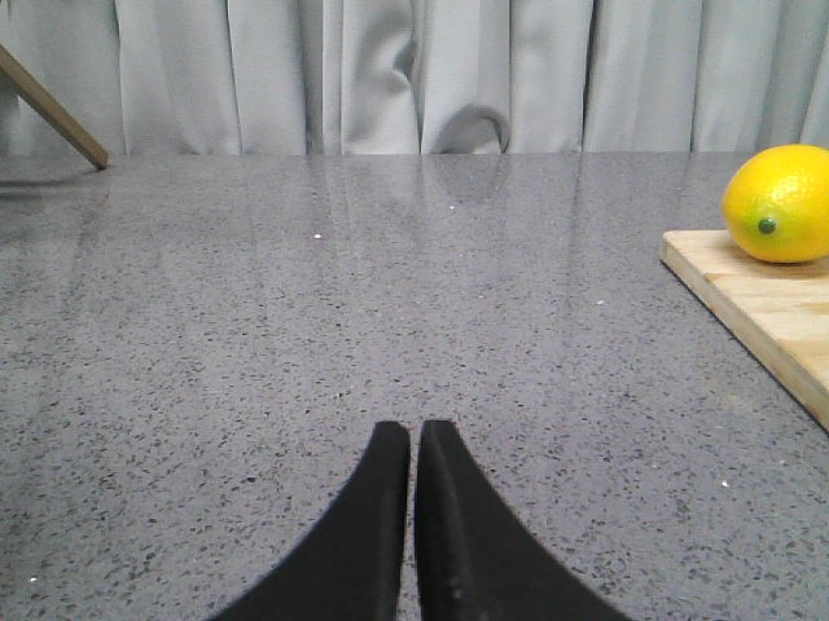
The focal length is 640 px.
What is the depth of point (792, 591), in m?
0.19
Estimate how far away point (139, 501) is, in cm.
22.3
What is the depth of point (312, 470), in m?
0.24
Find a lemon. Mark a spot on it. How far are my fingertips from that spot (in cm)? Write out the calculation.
Where the fingertips would meet: pixel (413, 465), depth: about 11.6 cm
Lemon: pixel (779, 203), depth: about 33.2 cm
Ahead = object depth - fingertip depth = 33.2 - 11.6 = 21.6 cm
Right of the fingertips: about 18.8 cm
Down from the fingertips: about -7.5 cm
Distance = sqrt(ahead^2 + right^2 + down^2) = sqrt(21.6^2 + 18.8^2 + (-7.5)^2) = 29.6 cm
